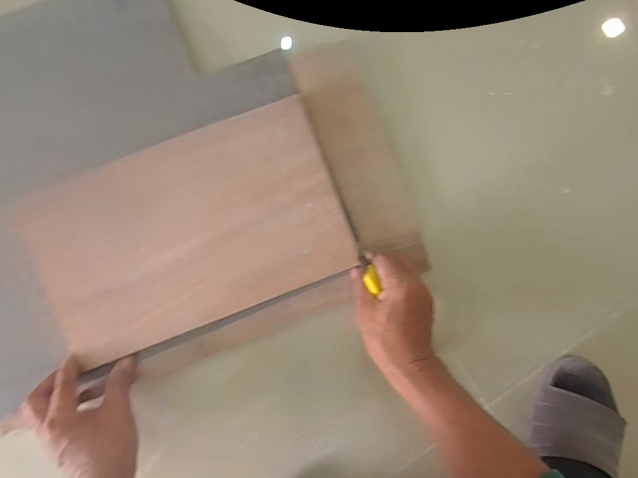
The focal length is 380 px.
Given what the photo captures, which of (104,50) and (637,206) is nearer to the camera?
(104,50)

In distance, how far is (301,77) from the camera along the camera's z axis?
0.448m

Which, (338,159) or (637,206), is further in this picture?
(637,206)

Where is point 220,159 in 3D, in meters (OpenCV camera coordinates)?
(-0.109, -0.089, 0.428)

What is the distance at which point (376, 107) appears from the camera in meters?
0.448

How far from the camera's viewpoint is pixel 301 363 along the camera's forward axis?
461mm

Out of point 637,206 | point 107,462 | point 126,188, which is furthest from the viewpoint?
point 637,206

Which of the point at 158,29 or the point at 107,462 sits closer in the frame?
the point at 107,462

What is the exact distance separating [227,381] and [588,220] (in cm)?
69.3

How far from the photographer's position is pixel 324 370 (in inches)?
18.24

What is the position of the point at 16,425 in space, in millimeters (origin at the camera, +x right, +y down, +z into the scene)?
(-346, 214, 451)

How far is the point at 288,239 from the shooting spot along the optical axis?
0.427 m

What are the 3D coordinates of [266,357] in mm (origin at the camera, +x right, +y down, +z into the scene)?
(-63, 142, 458)

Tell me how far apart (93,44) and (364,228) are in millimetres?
374

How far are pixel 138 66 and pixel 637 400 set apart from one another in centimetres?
89.0

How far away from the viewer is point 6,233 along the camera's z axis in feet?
1.392

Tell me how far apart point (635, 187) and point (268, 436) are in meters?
0.709

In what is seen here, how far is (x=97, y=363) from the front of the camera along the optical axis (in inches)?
16.72

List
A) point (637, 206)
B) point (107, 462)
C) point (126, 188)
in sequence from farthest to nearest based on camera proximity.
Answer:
point (637, 206), point (126, 188), point (107, 462)

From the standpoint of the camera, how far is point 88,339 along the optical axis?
422 mm

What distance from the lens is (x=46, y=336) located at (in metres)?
0.434

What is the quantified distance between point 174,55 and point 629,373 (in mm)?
844

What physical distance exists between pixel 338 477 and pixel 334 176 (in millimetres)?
364
